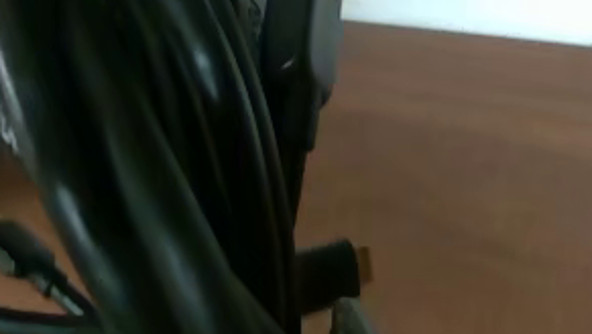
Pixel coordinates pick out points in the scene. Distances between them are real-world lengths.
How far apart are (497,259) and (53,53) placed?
0.479 m

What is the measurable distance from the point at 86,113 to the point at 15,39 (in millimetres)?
11

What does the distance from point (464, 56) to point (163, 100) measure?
65.1 cm

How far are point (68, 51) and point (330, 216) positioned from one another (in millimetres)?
526

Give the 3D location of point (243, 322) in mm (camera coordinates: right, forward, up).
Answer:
(-5, 69, -16)

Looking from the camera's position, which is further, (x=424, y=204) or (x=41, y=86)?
(x=424, y=204)

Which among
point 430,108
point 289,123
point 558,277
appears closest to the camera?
point 289,123

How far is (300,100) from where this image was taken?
115 millimetres

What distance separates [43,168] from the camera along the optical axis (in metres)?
0.068

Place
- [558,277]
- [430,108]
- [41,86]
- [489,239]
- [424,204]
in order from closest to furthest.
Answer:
[41,86] < [558,277] < [489,239] < [424,204] < [430,108]

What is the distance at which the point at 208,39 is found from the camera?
0.270ft

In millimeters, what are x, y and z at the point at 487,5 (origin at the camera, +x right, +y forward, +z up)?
(202, 685, 171)

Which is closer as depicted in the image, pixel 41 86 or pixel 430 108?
pixel 41 86

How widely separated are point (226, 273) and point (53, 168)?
0.021 m

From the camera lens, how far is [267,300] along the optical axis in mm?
90

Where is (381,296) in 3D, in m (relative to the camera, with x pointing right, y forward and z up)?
(0.065, 0.519, -0.097)

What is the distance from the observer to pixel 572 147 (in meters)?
0.562

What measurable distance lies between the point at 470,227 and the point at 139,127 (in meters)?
0.496

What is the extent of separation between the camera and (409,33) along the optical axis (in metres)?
0.758

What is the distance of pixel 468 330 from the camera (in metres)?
0.476

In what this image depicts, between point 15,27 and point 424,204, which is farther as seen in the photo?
point 424,204

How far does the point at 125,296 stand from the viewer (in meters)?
0.068

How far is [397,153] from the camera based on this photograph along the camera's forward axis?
2.043 ft
